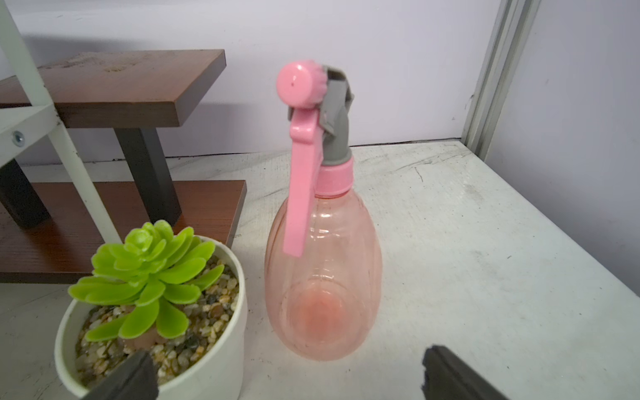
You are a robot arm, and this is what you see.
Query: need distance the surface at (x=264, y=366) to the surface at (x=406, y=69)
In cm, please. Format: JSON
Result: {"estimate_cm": 40.4}
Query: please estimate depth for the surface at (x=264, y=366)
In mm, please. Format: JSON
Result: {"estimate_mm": 199}
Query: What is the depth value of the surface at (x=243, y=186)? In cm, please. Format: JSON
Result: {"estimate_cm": 35.4}
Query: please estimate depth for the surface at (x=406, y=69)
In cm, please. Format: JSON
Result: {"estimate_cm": 43.0}
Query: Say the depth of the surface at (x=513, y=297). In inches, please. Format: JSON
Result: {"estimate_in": 10.3}
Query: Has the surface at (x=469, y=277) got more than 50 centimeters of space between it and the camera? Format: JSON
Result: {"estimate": false}
